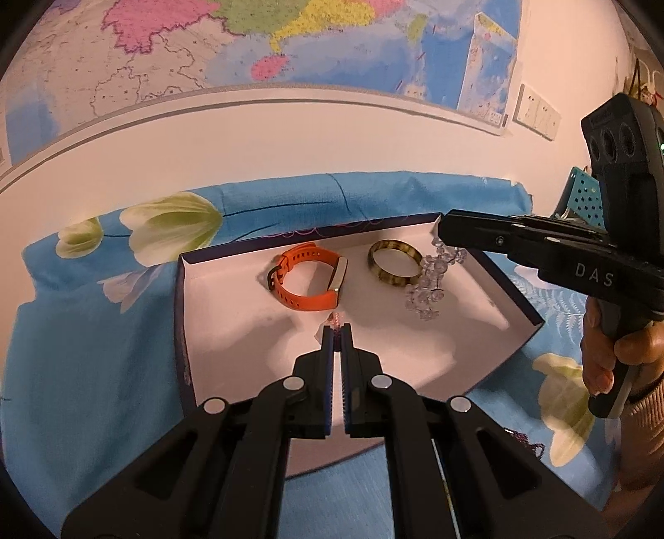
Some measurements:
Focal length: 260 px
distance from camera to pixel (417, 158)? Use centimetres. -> 34 centimetres
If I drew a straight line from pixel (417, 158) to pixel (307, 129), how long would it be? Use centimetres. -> 17 centimetres
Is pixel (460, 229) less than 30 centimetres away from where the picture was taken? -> yes
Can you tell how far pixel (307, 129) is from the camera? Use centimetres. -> 26 centimetres
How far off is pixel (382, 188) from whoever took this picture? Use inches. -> 13 inches
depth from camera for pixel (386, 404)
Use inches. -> 3 inches
